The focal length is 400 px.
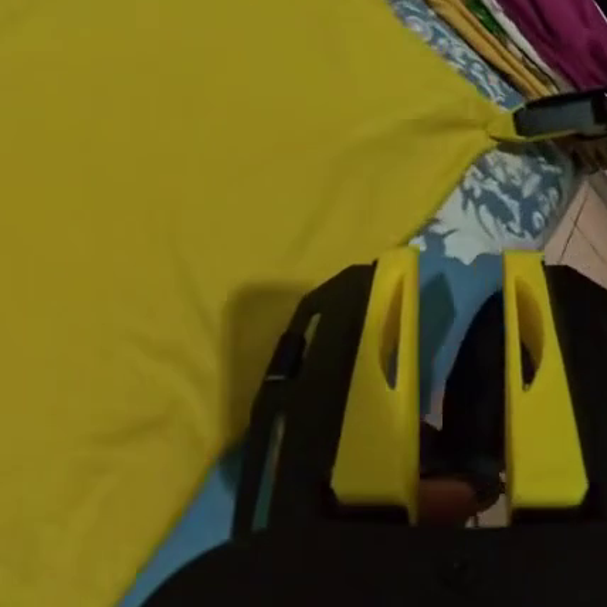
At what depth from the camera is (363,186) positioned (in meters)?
0.391

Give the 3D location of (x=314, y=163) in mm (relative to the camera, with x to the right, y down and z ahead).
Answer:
(5, -136, 388)

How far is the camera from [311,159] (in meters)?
0.388

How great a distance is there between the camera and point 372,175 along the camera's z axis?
1.297ft

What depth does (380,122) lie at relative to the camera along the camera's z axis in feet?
1.354

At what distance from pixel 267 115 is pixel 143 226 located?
0.161 m

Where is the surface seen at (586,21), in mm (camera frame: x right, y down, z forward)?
(433, -485, 443)

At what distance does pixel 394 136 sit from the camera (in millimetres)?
412

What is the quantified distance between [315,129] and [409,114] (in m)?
0.119

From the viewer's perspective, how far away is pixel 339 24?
16.93 inches

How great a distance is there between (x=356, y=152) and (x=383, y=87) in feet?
0.347

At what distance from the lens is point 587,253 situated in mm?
1589

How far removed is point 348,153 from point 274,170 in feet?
0.259

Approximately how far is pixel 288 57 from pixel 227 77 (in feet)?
0.244

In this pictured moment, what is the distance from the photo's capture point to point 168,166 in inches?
14.49

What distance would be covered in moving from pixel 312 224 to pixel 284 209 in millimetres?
31

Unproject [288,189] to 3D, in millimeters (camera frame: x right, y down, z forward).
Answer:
(-17, -107, 380)

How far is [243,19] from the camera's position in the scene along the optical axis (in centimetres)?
40.1
